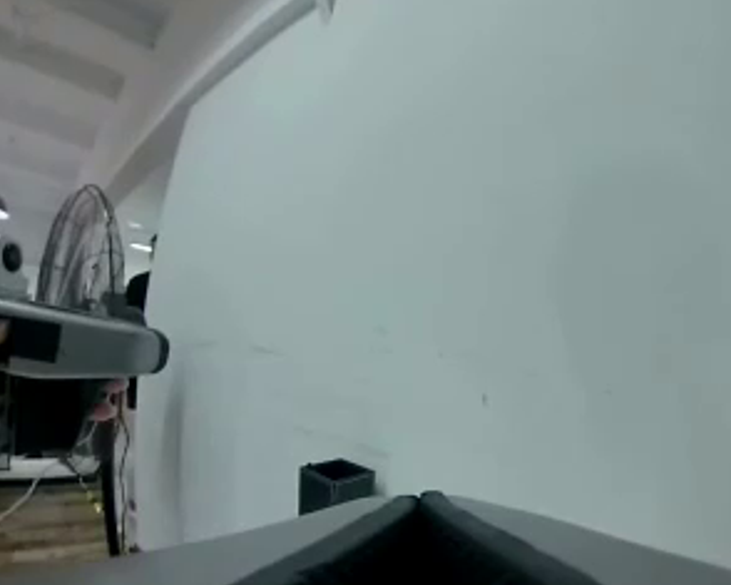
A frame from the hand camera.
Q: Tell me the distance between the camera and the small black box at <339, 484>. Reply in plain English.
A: The z-distance from the camera to the small black box at <339, 484> is 53.7cm.
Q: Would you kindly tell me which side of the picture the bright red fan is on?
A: The fan is on the left side, but it is dark grey or black rather than bright red.
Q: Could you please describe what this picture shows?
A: The picture shows a tilted indoor view dominated by a large plain pale surface, with a small dark open-topped box near the bottom and a wire-caged fan, cables and other equipment at the left.
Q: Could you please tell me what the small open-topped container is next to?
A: It is next to the large pale surface, just beyond the gripper's edge.
